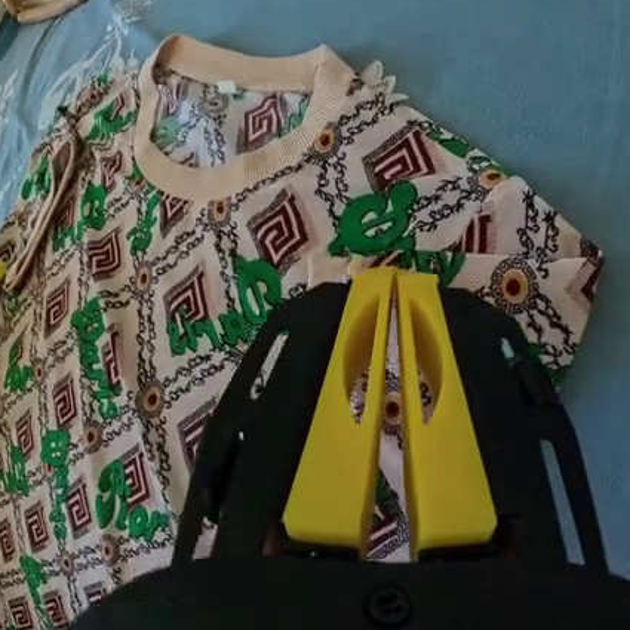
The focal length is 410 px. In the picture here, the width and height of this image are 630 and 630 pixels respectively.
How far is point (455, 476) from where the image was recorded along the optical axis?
2.57 inches

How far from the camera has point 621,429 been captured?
0.171 m

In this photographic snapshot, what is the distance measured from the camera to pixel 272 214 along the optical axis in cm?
28.6

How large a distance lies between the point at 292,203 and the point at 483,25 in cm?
19.1

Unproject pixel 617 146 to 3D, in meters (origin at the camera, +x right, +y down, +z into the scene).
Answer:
(0.176, -0.099, 0.187)

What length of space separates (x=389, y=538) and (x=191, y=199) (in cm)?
28.5

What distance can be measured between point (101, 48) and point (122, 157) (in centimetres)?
26.0

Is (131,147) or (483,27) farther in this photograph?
(131,147)

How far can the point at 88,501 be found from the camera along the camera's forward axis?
0.342 metres

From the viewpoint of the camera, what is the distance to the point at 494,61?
0.747ft

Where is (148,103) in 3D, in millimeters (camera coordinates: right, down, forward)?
(-179, -212, 381)

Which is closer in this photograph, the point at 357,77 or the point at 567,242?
the point at 567,242

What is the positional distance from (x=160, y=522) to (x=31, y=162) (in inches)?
18.77

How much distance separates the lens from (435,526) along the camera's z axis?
60 mm

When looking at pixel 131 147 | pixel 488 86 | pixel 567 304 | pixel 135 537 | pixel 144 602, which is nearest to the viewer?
pixel 144 602

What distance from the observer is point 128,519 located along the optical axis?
0.315 meters

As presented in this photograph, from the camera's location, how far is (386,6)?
0.895ft

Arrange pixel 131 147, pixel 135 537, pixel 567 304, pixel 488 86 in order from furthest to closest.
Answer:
pixel 131 147, pixel 135 537, pixel 488 86, pixel 567 304

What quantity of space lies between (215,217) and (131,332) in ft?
0.403

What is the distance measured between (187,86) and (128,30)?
9.04 inches

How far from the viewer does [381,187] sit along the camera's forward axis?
0.253 meters

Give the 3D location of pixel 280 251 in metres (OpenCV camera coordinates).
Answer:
(-0.024, -0.043, 0.280)

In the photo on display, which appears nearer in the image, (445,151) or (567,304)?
(567,304)
